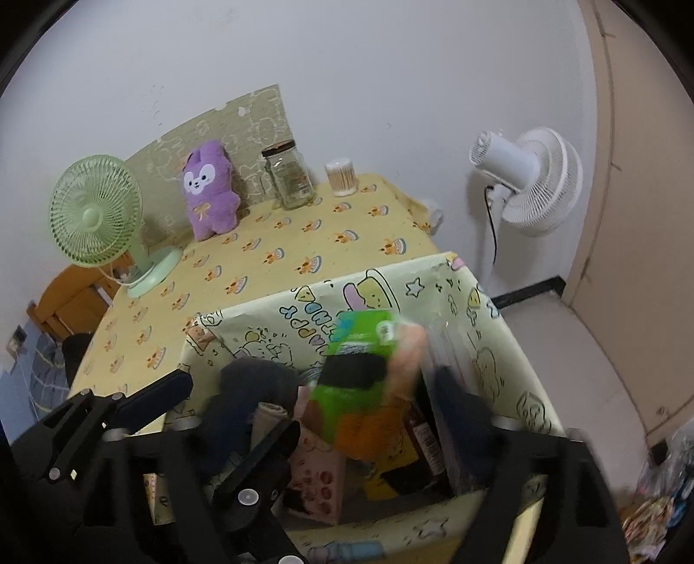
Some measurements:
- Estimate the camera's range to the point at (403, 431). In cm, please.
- about 12.6 centimetres
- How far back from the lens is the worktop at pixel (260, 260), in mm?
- about 410 millimetres
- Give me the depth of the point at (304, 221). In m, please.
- about 0.473 metres
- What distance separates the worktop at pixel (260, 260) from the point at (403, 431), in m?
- about 0.353 metres
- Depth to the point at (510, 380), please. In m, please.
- about 0.106 metres
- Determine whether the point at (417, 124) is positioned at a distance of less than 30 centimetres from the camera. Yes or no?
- no
